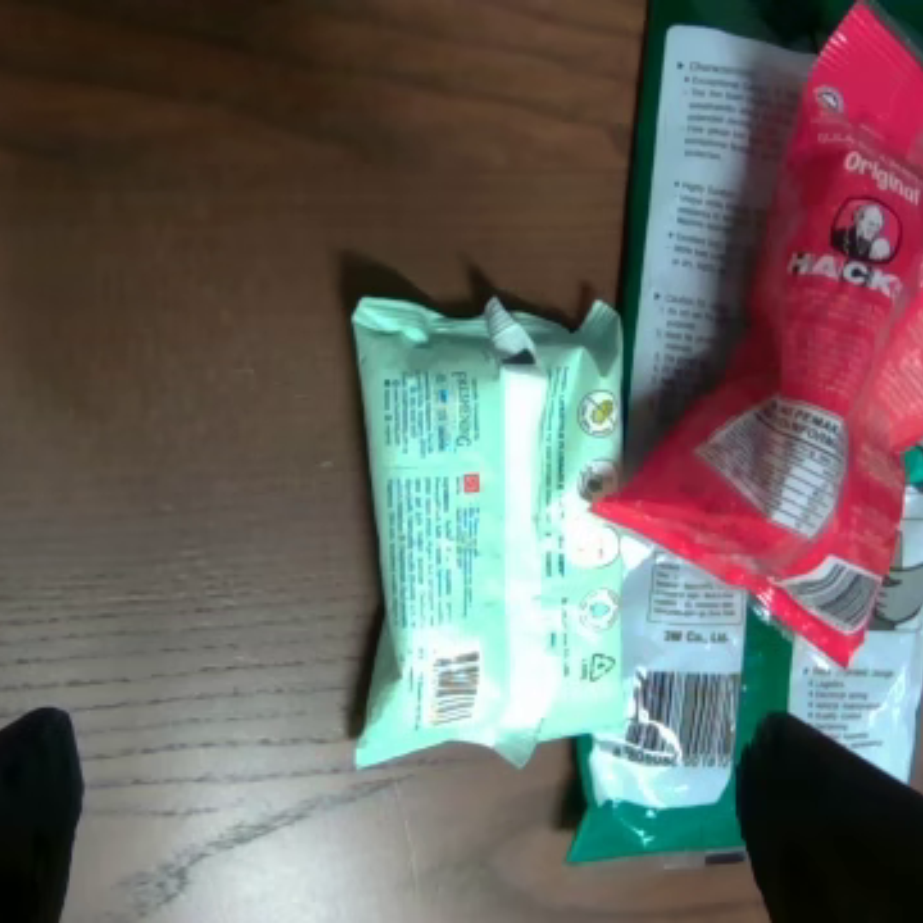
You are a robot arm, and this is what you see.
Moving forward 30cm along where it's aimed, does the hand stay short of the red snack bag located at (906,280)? No.
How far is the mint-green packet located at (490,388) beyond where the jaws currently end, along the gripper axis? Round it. That'd be 14cm.
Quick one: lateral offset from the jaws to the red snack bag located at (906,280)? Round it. About 13cm right.
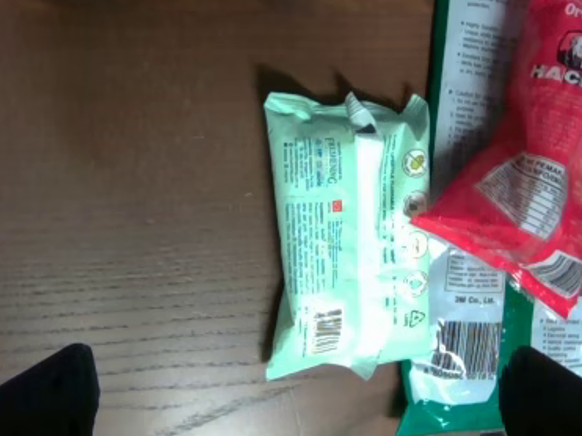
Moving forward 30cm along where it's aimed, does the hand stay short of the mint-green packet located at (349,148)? No.
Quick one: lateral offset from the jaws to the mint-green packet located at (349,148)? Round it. About 2cm right.
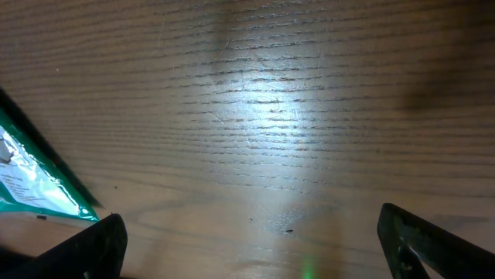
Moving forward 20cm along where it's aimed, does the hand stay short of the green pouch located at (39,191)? No.
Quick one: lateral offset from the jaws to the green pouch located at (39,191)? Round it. About 17cm left.
